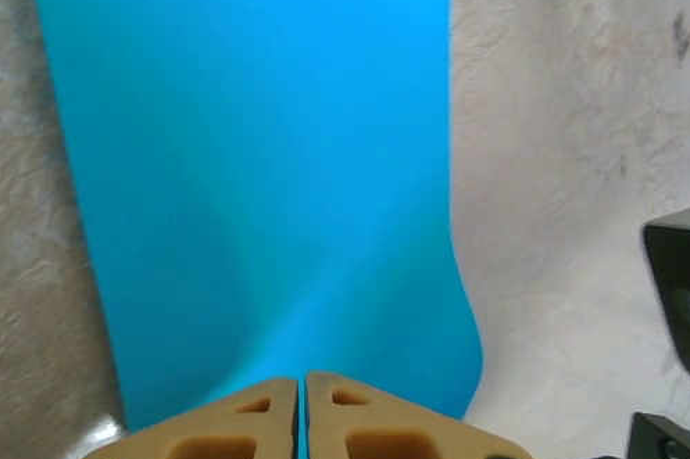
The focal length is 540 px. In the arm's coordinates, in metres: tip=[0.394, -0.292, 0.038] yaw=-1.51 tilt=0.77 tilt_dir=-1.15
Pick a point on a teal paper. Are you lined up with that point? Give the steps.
Teal paper: pixel (250, 83)
Spot straight below the gripper: (243, 363)
Gap right in the image ≈ 0.001 m
Gap up in the image ≈ 0.053 m
Image right, in the arm's axes = (cos(yaw), sin(yaw)) = (cos(-1.51), sin(-1.51)) = (0.061, -0.998)
Image up, in the arm's axes = (-sin(yaw), cos(yaw)) = (0.998, 0.061)
Move = gap right × image right + gap up × image up = 0.001 × (0.061, -0.998) + 0.053 × (0.998, 0.061) = (0.053, 0.002) m
Goal = tip + move = (0.394, -0.292) + (0.053, 0.002) = (0.447, -0.290) m
Length of the move = √(0.053² + 0.002²) = 0.053 m
Lined up (within 0.02 m)? 0.053 ≥ 0.02, so no
